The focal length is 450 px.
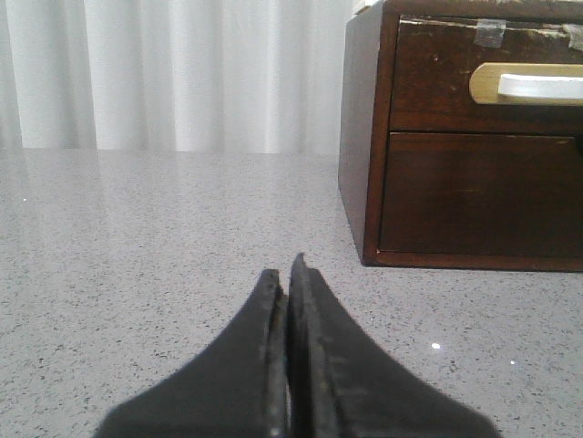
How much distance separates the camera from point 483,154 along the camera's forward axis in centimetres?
34.4

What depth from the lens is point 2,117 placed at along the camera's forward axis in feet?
2.550

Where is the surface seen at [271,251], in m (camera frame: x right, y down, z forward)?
(-0.019, 0.048, 0.407)

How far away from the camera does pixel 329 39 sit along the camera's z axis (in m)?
0.739

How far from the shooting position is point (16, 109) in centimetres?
77.2

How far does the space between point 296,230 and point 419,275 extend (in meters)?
0.137

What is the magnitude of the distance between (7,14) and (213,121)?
35.8 cm

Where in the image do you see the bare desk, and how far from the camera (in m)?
(137,275), 0.360 m

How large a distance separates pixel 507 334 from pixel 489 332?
0.038 ft

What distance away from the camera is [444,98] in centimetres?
33.4

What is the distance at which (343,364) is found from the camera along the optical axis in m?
0.072

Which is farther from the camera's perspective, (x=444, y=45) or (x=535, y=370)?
(x=444, y=45)

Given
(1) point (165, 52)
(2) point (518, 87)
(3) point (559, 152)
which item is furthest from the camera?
(1) point (165, 52)

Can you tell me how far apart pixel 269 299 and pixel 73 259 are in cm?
33.6

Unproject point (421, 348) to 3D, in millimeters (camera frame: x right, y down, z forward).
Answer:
(80, 92, 277)

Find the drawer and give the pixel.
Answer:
(488,77)

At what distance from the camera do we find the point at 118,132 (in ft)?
2.579

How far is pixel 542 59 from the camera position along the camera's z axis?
0.324 metres

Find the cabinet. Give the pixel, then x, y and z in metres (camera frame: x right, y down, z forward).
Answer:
[365,138], at (0.062, -0.051, 0.375)

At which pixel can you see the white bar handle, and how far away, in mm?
(536,85), 301 mm

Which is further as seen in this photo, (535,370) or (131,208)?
(131,208)
